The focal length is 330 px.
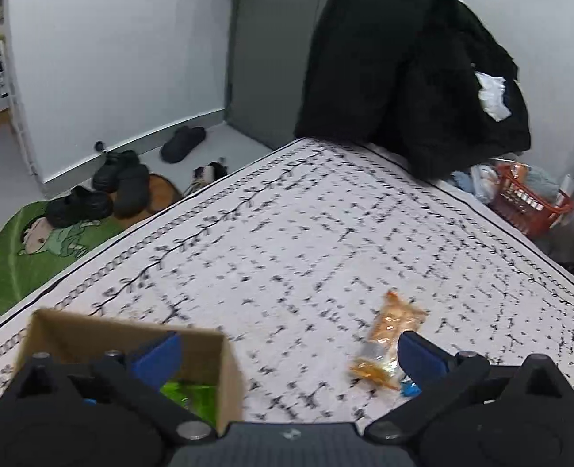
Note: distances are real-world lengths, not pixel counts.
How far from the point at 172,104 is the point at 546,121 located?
55.65 inches

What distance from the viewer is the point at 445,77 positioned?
0.450 metres

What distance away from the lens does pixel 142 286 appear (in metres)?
0.321

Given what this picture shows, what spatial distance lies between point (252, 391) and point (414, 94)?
0.452 metres

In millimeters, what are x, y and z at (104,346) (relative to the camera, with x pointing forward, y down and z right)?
(209, 83, -139)

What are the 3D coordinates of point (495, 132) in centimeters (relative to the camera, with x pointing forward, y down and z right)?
(54.4, -21.0, 41.6)

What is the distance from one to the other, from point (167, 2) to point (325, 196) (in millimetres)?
1144

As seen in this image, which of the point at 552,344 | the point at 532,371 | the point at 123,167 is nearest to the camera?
the point at 532,371

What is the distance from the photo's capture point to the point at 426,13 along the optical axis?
1.203ft

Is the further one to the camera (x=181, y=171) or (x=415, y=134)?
(x=181, y=171)

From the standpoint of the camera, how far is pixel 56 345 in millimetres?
208

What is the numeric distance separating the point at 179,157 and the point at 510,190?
1.225 meters

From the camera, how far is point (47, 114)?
2.956 ft

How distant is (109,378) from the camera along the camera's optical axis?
0.243 ft

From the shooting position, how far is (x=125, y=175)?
1.109 metres

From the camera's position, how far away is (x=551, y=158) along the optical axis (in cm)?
67.1

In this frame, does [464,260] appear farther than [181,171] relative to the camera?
No

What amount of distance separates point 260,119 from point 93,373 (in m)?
1.484

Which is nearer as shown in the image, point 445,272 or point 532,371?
point 532,371

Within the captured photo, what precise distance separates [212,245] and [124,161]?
3.318 ft

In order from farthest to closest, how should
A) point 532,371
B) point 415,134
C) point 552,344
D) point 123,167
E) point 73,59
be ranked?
point 123,167
point 73,59
point 415,134
point 552,344
point 532,371

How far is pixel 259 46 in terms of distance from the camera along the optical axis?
124.7 centimetres

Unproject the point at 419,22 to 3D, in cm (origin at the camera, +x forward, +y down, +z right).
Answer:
(37.8, -31.1, 19.0)
